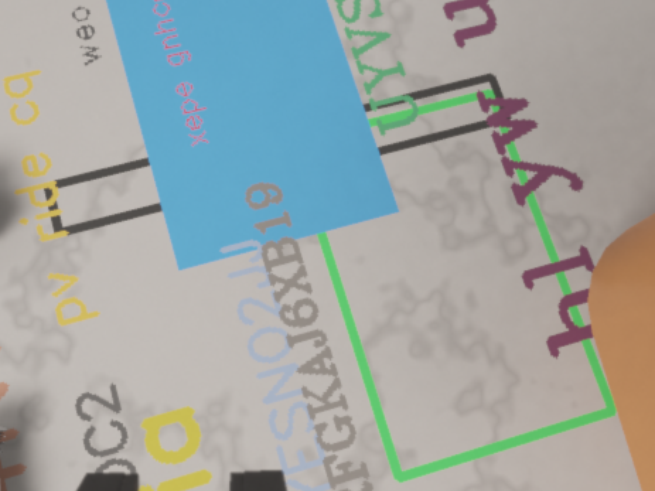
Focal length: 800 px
Taking depth into account, the spot at pixel 454,345 and the spot at pixel 187,459 are 4 in apart.
The estimated depth of the spot at pixel 187,459 from the camera is 9 in.
The spot at pixel 454,345 has a depth from the camera of 10 in.
The spot at pixel 328,137 and the spot at pixel 143,41 are 3 in apart.
The image puts the spot at pixel 173,483 at a depth of 9 in.
The depth at the spot at pixel 369,412 is 10 in.
Relative to the camera, the spot at pixel 328,137 sits at a depth of 11 in.
